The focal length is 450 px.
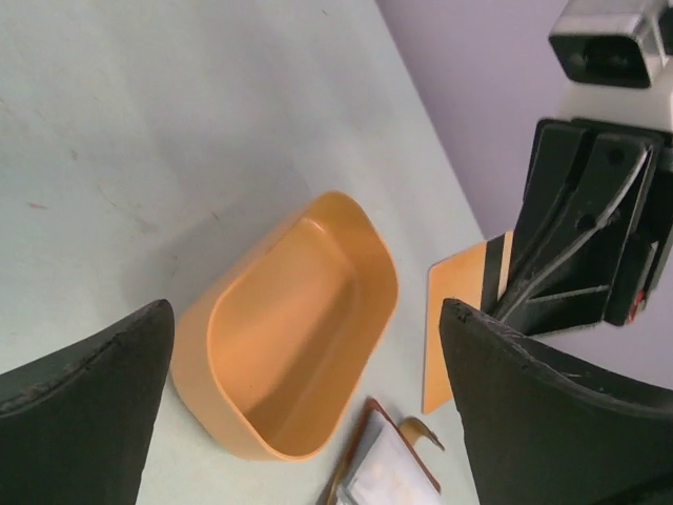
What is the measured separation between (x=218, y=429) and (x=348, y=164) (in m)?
0.29

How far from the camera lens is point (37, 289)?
0.20 metres

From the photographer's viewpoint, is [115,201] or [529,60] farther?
[529,60]

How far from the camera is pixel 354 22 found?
56.9 cm

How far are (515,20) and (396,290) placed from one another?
18.68 inches

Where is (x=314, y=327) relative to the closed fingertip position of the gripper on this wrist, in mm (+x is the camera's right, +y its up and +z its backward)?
(-6, -37, -181)

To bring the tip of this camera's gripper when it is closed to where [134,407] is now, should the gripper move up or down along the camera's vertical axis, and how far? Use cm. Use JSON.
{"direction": "down", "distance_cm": 2.1}

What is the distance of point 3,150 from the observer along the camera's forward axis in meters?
0.21

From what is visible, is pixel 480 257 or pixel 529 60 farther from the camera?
pixel 529 60

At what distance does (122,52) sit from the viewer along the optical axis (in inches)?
10.93

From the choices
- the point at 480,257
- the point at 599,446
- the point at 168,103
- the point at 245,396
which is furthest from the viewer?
the point at 168,103

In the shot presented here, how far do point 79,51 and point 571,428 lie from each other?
29.8 cm

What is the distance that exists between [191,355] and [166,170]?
0.12 metres

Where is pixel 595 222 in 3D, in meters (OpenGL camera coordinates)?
(0.123, 0.014, -0.221)

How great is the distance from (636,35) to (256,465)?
282 millimetres

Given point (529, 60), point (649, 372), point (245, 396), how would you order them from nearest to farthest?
point (245, 396) → point (529, 60) → point (649, 372)

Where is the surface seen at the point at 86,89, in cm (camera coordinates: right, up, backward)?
(-14.4, 9.3, -25.0)

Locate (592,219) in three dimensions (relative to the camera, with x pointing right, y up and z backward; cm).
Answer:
(12.3, 1.6, -22.3)

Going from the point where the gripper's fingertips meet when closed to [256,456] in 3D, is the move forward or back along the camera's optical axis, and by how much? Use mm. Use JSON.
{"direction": "forward", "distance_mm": 79}

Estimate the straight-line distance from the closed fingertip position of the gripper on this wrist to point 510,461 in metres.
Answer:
0.07

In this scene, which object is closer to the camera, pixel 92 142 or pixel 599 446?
pixel 599 446

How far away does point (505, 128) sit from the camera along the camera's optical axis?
669 millimetres

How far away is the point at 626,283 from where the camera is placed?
24.1 cm

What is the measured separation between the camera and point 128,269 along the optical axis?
235 mm

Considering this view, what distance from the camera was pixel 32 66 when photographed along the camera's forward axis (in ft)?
0.75

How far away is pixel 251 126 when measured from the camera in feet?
1.15

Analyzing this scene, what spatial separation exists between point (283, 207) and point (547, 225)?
18.7 cm
